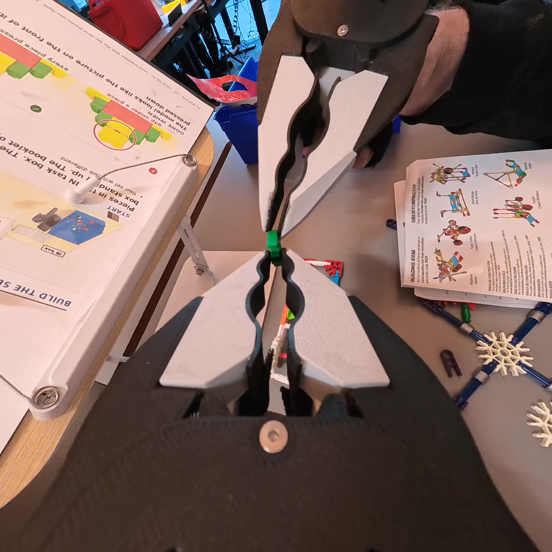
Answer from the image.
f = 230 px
Length of the straight line joining the spot at pixel (496,395) and the spot at pixel (512,438) (centimetres)? A rough figure will do. Tell me briefly.
=> Around 3 centimetres.
If I'm looking through this camera, how far away is the spot at pixel (229,313) (centimetres)? A rough figure will do. Tell me briefly.
=> The spot at pixel (229,313) sits about 9 centimetres away.
Would the spot at pixel (512,438) be farther from the viewpoint than the spot at pixel (2,290)? (yes/no)
=> yes
How far away from the viewer does the spot at pixel (263,408) sit (centimetres)? A rough figure will do. Tell me briefly.
=> Roughly 25 centimetres from the viewpoint.
Please compute the straight-line distance between the spot at pixel (132,207) and the spot at pixel (2,290). (in centimetres) A rough figure will do. Tell me briefly.
=> They're about 10 centimetres apart.
Is the spot at pixel (144,324) nearer the camera than the spot at pixel (496,395), or is it the reverse? Tell me briefly.
=> It looks like the spot at pixel (496,395) is nearer.
